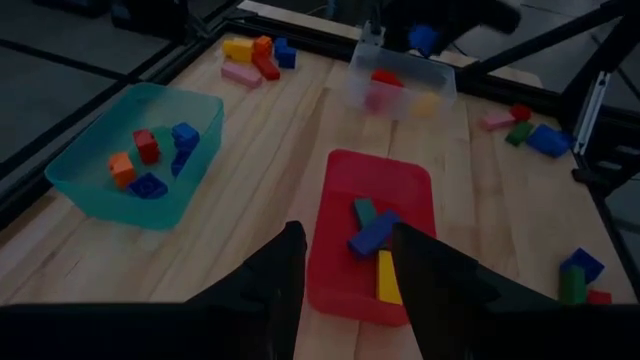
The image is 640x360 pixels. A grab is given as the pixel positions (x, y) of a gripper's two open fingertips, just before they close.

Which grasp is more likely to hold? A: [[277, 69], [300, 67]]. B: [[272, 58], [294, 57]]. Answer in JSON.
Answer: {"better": "B", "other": "slips"}

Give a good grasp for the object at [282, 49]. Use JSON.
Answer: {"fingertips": [[277, 68], [302, 58]]}

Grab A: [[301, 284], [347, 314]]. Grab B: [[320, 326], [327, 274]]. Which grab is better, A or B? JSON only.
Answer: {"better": "B", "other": "finger_hits_object"}

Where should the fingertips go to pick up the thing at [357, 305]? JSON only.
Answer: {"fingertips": [[343, 284], [370, 336]]}

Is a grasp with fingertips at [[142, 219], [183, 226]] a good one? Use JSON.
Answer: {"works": false, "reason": "finger_hits_object"}

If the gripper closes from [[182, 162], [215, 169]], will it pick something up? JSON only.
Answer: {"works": true}

